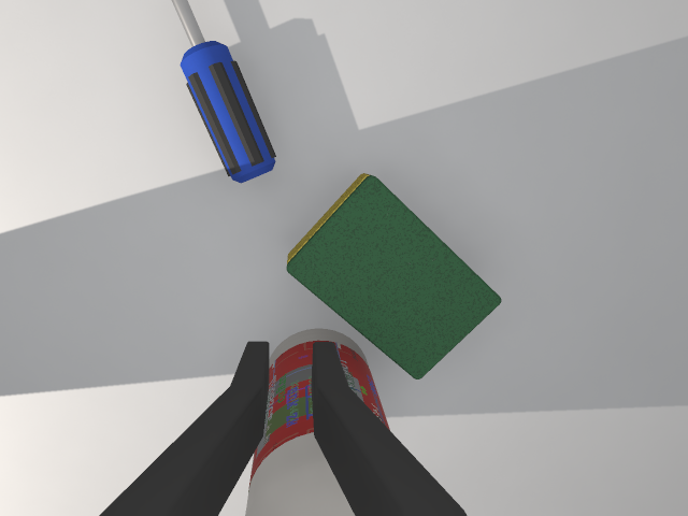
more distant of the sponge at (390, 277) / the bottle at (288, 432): The sponge
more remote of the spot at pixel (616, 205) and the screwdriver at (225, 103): The spot at pixel (616, 205)
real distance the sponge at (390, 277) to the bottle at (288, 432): 8.4cm
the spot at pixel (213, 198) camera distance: 19.8cm
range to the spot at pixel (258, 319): 21.8cm
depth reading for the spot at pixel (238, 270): 20.9cm
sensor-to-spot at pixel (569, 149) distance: 21.4cm
